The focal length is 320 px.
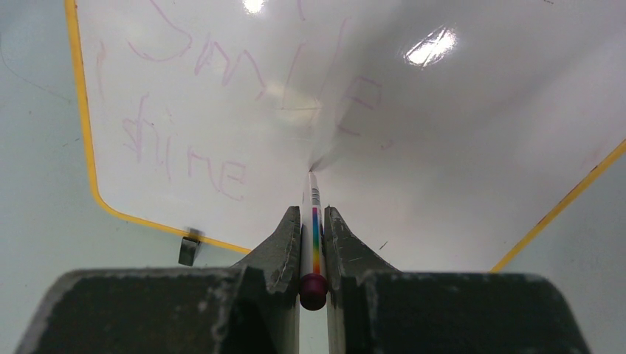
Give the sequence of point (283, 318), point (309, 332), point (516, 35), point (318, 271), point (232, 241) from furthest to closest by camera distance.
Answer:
1. point (309, 332)
2. point (232, 241)
3. point (516, 35)
4. point (318, 271)
5. point (283, 318)

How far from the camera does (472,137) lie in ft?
0.672

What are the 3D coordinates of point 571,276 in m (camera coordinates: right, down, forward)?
(0.296, 0.113, 0.365)

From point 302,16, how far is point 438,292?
0.564 ft

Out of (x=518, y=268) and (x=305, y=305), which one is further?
(x=518, y=268)

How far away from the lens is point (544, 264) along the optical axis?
1.185 ft

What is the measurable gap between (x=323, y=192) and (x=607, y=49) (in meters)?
0.185

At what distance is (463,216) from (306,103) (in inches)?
5.85

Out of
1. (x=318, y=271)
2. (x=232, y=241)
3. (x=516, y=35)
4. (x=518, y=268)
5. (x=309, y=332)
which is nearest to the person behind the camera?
(x=318, y=271)

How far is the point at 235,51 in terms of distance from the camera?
7.29 inches

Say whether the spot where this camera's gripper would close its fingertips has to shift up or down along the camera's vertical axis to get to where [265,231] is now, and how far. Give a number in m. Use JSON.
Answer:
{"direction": "down", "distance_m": 0.028}

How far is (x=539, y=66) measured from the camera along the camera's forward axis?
0.177 meters

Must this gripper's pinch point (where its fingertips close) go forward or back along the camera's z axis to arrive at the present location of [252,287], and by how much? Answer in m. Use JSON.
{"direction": "back", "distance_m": 0.108}

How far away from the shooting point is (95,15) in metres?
0.178

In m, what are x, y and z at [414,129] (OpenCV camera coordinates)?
(0.064, -0.032, 0.205)

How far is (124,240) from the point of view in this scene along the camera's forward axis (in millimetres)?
290

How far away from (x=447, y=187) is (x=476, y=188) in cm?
2.0

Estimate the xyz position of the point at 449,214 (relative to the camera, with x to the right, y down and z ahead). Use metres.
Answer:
(0.103, 0.028, 0.244)

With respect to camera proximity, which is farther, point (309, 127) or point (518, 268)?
point (518, 268)

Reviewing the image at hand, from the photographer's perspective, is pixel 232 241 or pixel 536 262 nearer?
pixel 232 241

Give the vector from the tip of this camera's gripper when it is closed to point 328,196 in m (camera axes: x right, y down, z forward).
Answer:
(0.010, -0.003, 0.093)

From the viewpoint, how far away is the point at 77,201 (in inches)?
11.35

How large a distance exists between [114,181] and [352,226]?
19.3 centimetres

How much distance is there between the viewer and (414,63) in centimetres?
18.1

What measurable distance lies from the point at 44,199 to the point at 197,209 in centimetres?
15.0

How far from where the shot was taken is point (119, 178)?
24.8 cm

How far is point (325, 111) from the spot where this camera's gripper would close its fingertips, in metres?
0.080
